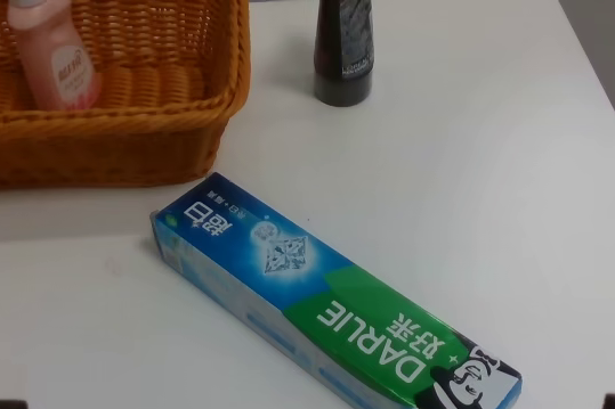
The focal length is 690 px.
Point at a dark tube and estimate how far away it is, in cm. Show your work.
Position in the image: (345, 51)
Edge pixels: (314, 53), (373, 53)
Size in the image = 373 - 314 = 59 px
Actual size: about 4.6 cm
Depth = focal length * actual size / size in the image = 690 * 4.6 / 59 = 53.8 cm
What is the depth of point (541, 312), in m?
0.436
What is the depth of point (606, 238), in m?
0.471
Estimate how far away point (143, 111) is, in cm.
42.0
